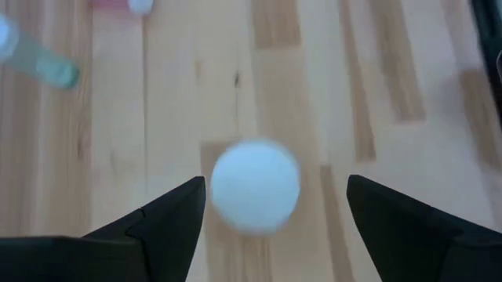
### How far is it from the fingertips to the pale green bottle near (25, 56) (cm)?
18.6 cm

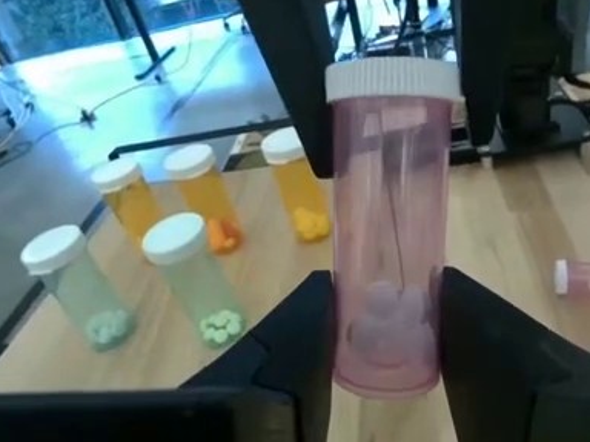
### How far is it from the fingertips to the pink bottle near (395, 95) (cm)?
4.6 cm

